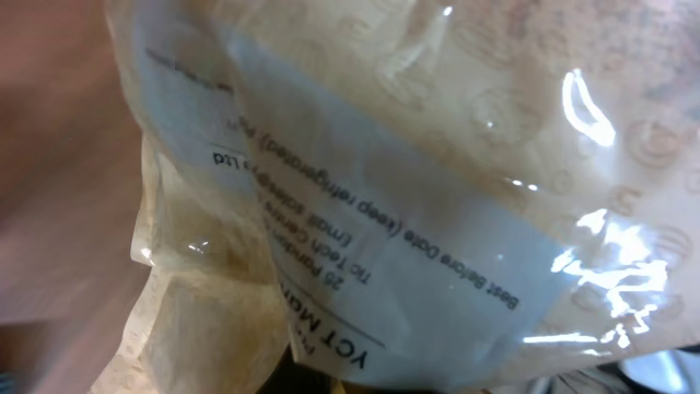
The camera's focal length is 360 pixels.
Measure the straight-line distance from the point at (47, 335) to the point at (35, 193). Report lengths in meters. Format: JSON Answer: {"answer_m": 0.082}
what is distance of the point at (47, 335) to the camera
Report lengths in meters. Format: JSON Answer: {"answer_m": 0.202}
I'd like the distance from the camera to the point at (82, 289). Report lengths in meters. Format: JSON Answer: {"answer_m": 0.210}
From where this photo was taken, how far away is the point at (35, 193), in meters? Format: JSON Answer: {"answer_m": 0.197}
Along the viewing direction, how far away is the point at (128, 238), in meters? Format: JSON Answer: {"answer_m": 0.222}
